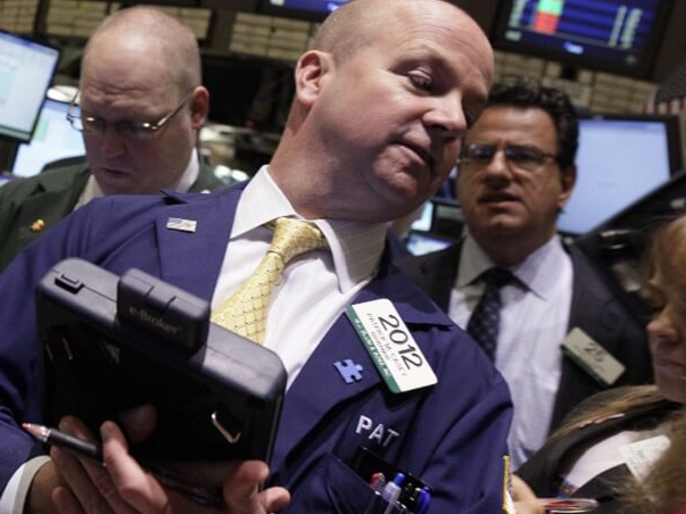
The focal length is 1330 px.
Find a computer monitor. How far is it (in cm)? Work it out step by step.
Location: (619, 166)
Opposite edges: (559, 230), (667, 116)
Span in the image = sqrt((667 - 559)^2 + (230 - 116)^2) = 157 px
True span: about 29.0 cm
Depth = focal length * true span / span in the image = 1330 * 29.0 / 157 = 245.7 cm
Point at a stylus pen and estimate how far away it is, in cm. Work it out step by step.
Location: (97, 455)
Opposite edges: (22, 423), (222, 500)
Span in the image = sqrt((222 - 22)^2 + (500 - 423)^2) = 214 px
True span: about 15.8 cm
Depth = focal length * true span / span in the image = 1330 * 15.8 / 214 = 98.2 cm
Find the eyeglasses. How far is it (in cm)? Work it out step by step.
Location: (121, 125)
Opposite edges: (69, 124), (184, 105)
Span in the image = sqrt((184 - 69)^2 + (124 - 105)^2) = 117 px
True span: about 14.7 cm
Depth = focal length * true span / span in the image = 1330 * 14.7 / 117 = 167.1 cm
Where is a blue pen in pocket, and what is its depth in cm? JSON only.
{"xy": [374, 499], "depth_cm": 114.7}
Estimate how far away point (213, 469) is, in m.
0.982
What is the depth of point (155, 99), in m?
1.687
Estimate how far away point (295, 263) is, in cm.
129.1
